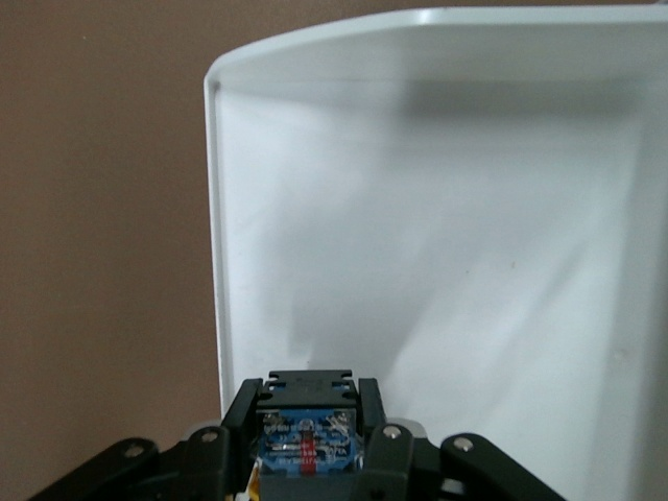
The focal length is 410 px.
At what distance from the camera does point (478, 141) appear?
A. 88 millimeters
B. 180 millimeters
B.
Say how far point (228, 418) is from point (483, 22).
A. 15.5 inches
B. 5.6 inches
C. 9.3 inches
B.
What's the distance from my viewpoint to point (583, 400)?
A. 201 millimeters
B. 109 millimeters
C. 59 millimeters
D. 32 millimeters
A.
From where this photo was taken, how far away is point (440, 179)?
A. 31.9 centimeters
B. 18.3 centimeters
B.
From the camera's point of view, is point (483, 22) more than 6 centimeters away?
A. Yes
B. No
A.
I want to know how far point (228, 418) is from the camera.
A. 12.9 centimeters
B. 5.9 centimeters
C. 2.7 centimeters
A.
